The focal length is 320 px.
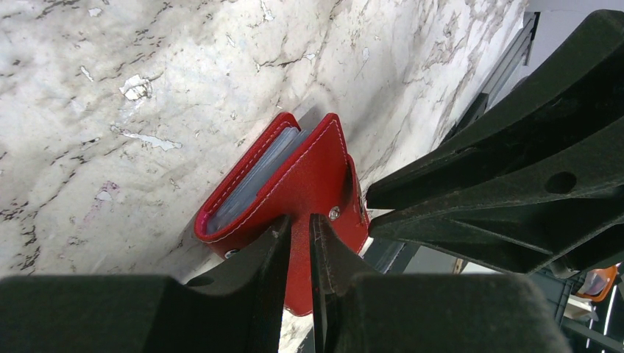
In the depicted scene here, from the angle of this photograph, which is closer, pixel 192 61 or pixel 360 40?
pixel 192 61

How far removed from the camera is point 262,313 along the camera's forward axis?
0.070 m

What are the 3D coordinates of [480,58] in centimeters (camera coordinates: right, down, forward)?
(19.4, -14.3, 37.0)

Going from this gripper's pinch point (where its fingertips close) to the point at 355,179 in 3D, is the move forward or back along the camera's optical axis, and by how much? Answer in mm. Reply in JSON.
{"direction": "forward", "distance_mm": 28}

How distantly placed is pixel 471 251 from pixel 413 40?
15.0 centimetres

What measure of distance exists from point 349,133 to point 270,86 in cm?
7.4

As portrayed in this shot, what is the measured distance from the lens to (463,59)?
322 millimetres

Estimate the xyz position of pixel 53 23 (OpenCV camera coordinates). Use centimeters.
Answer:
(-6.4, -3.9, 7.7)

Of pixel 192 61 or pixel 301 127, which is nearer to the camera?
pixel 192 61

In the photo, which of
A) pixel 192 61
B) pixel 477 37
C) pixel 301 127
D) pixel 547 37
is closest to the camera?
pixel 192 61

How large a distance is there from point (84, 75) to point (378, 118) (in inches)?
6.82

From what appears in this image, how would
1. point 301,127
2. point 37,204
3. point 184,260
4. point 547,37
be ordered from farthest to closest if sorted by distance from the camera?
point 547,37 → point 301,127 → point 184,260 → point 37,204

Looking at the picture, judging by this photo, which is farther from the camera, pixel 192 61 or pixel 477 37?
pixel 477 37

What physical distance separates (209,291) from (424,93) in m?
0.255

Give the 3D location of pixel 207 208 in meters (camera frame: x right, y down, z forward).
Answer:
(-0.043, 0.011, 0.128)

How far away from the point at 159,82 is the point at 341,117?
10.8 centimetres

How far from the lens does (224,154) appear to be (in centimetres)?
13.0

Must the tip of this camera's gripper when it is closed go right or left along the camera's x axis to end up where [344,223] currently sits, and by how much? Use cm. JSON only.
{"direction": "right", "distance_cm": 2.4}

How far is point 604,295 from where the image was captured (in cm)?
203.1

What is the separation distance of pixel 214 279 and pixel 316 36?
0.119 m

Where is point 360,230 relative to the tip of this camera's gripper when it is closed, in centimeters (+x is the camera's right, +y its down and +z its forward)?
(3.7, 1.4, 5.8)

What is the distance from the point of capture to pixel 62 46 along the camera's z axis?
3.15 inches

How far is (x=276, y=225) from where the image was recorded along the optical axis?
12.4cm

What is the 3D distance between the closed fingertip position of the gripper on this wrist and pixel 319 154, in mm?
32

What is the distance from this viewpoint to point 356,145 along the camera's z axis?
210 millimetres

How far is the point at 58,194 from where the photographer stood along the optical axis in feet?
0.293

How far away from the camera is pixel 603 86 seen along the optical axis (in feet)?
0.398
